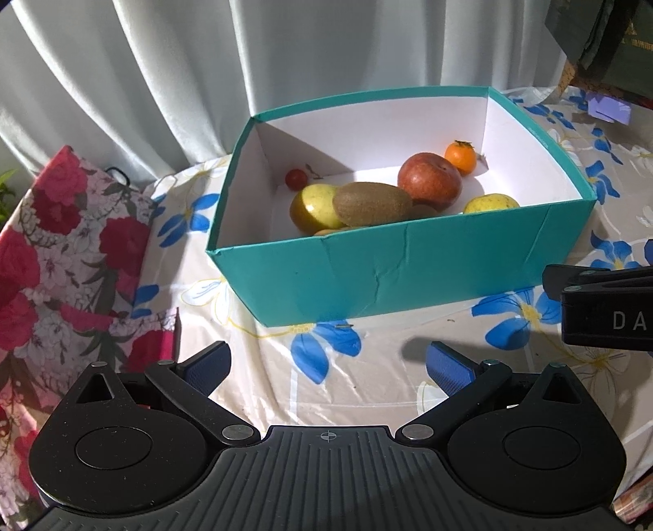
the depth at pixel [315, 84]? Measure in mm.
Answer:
Roughly 425 millimeters from the viewpoint.
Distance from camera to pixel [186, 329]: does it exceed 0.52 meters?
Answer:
No.
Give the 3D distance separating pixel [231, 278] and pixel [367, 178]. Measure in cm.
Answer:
The distance is about 23 centimeters.
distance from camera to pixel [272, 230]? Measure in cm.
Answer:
About 34 centimeters from the camera.
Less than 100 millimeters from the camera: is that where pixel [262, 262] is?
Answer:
No.
